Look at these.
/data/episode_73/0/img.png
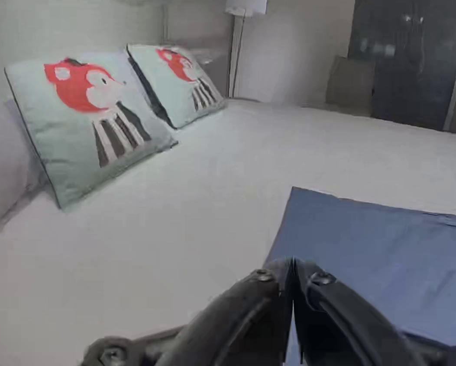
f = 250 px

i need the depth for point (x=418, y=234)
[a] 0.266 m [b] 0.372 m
b
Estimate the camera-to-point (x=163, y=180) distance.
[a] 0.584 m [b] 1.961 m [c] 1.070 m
a
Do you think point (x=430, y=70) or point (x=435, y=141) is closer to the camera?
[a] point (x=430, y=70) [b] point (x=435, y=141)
b
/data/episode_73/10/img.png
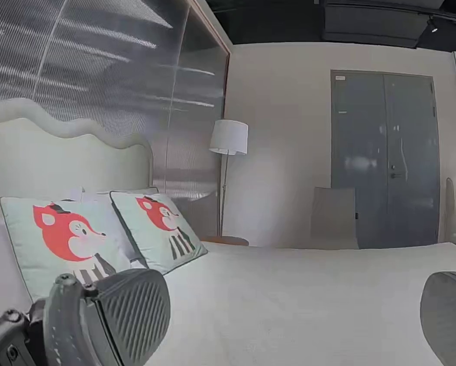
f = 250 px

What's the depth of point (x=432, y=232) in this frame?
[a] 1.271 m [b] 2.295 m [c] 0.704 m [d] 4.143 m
b
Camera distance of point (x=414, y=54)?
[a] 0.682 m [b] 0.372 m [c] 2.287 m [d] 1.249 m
c
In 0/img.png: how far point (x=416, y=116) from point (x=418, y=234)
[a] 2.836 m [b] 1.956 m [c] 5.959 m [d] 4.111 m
a
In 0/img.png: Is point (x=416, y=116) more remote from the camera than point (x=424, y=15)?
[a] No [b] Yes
b
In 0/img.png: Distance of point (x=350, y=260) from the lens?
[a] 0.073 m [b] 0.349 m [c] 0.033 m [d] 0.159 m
b
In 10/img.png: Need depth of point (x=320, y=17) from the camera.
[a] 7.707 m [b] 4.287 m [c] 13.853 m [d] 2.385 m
d
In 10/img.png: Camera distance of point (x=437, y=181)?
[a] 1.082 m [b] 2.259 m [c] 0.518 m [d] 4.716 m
b
